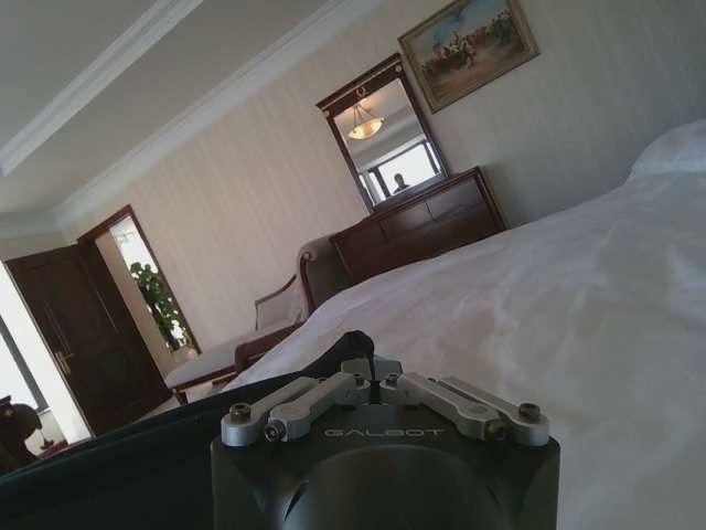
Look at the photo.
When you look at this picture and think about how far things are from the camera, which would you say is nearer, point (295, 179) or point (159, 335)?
Point (295, 179).
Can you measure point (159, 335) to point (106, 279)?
0.87 m.
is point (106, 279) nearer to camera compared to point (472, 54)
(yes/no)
No.
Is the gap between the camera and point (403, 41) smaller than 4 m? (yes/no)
Yes.
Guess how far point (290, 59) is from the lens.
3.51 m.
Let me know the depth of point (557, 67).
2.86 m.
